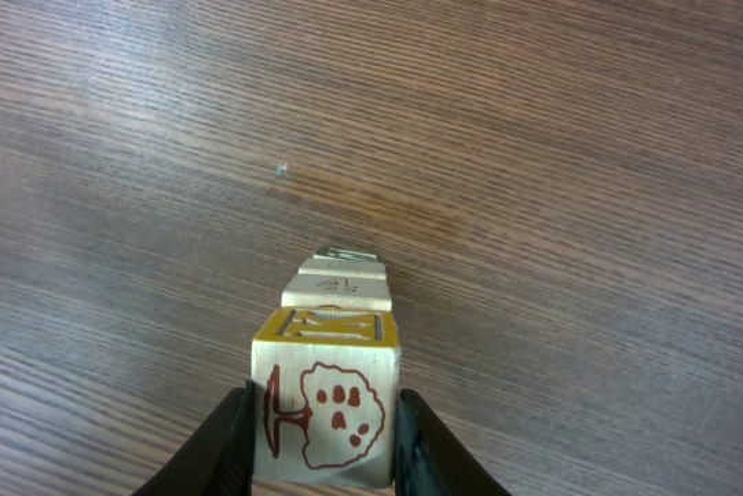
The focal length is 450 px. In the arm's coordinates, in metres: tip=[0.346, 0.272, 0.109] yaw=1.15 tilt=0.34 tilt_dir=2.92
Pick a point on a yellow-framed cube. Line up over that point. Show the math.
Yellow-framed cube: pixel (324, 393)
Going straight down, the gripper lands at: (325, 410)
Error right in the picture: about 0.000 m
Error up in the picture: about 0.005 m
Picture right, in the arm's axes = (cos(yaw), sin(yaw)) = (cos(1.15), sin(1.15)) = (0.408, 0.913)
Picture up, in the arm's axes = (-sin(yaw), cos(yaw)) = (-0.913, 0.408)
Move = error right * picture right + error up * picture up = 0.000 * (0.408, 0.913) + 0.005 * (-0.913, 0.408) = (-0.005, 0.002) m
New position = tip + move = (0.346, 0.272) + (-0.005, 0.002) = (0.341, 0.274) m
Distance to move = sqrt((-0.005)^2 + 0.002^2) = 0.005 m
Lined up before the move (within 0.02 m)? 0.005 < 0.02, so yes
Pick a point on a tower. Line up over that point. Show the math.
Tower: pixel (333, 288)
Going straight down, the gripper lands at: (325, 410)
Error right in the picture: about -0.001 m
Error up in the picture: about 0.018 m
Picture right, in the arm's axes = (cos(yaw), sin(yaw)) = (cos(1.15), sin(1.15)) = (0.408, 0.913)
Picture up, in the arm's axes = (-sin(yaw), cos(yaw)) = (-0.913, 0.408)
Move = error right * picture right + error up * picture up = -0.001 * (0.408, 0.913) + 0.018 * (-0.913, 0.408) = (-0.017, 0.006) m
New position = tip + move = (0.346, 0.272) + (-0.017, 0.006) = (0.329, 0.278) m
Distance to move = sqrt((-0.017)^2 + 0.006^2) = 0.018 m
Lined up before the move (within 0.02 m)? 0.018 < 0.02, so yes
